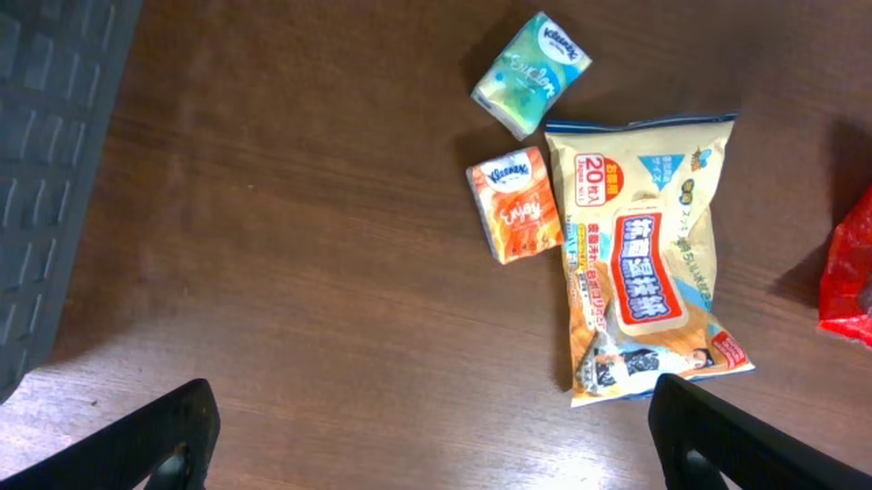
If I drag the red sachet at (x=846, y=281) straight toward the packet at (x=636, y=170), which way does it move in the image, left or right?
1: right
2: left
2
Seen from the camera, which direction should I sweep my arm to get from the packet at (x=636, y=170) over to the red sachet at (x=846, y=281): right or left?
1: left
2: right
2
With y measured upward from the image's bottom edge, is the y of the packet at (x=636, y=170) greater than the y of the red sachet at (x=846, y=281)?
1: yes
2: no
1
